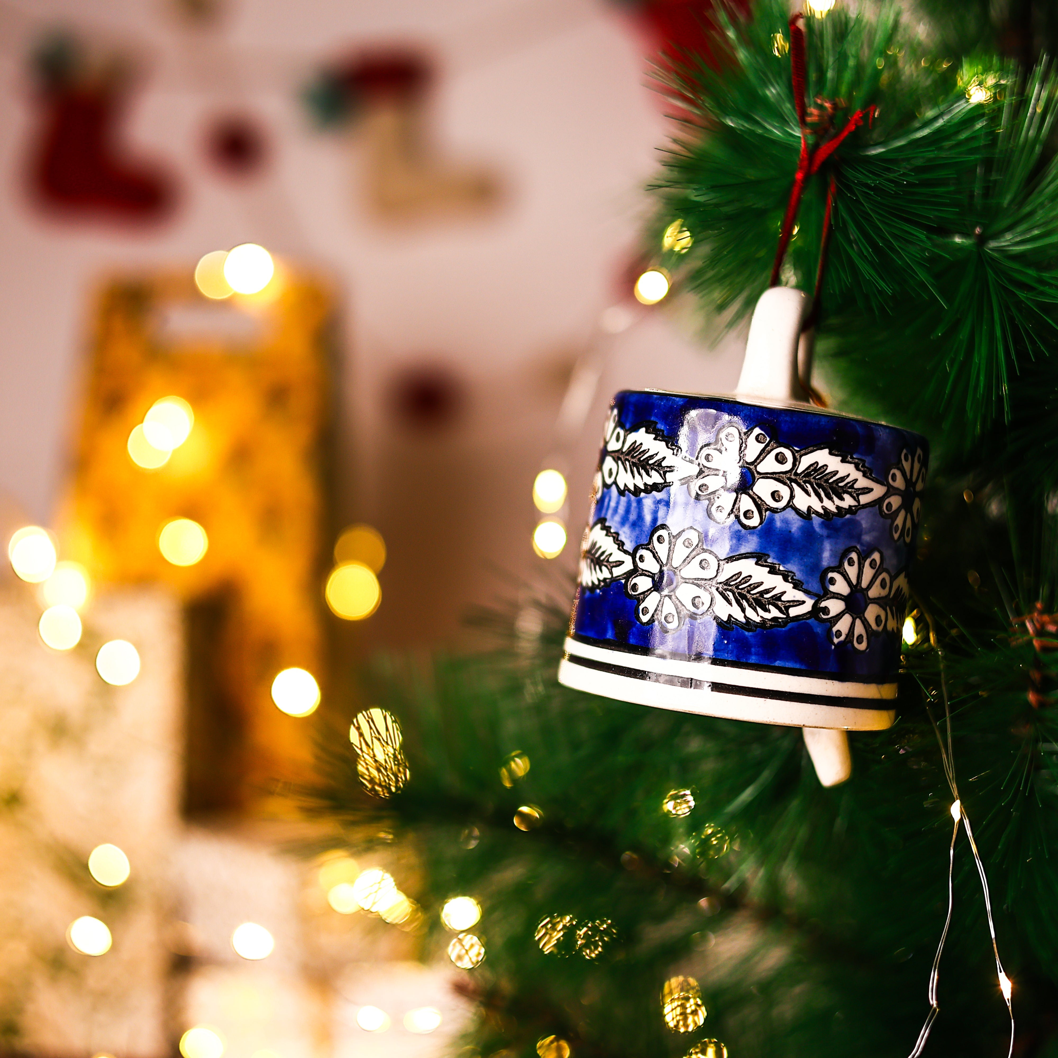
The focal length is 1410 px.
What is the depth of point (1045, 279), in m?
0.28
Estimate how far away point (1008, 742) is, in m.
0.30
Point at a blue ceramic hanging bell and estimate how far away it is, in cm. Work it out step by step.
Location: (749, 553)
Edges: (745, 719), (766, 291)
Apparent span = √((766 - 745)² + (719 - 291)²) = 429 px
True span ≈ 8.7 cm
Depth = focal length · true span / apparent span = 1410 · 8.7 / 429 = 28.6 cm
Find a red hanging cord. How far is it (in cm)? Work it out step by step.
Location: (808, 162)
Edges: (802, 14), (808, 319)
Apparent span = √((808 - 802)² + (319 - 14)²) = 305 px
True span ≈ 6.2 cm
Depth = focal length · true span / apparent span = 1410 · 6.2 / 305 = 28.7 cm
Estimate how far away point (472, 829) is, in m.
0.37
